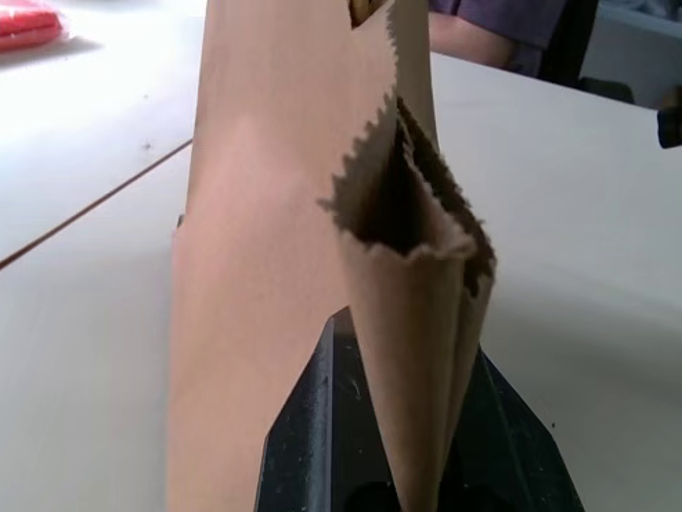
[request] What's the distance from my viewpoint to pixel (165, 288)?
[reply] The camera is 231 mm from pixel (165, 288).
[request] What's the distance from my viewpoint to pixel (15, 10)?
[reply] The camera is 424 mm from pixel (15, 10).
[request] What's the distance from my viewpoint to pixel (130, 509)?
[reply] The camera is 153 mm from pixel (130, 509).
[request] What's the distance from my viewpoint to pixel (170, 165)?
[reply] The camera is 316 mm from pixel (170, 165).
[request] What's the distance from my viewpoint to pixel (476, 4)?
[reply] The camera is 784 mm from pixel (476, 4).
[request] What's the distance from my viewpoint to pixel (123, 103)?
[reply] The camera is 374 mm from pixel (123, 103).
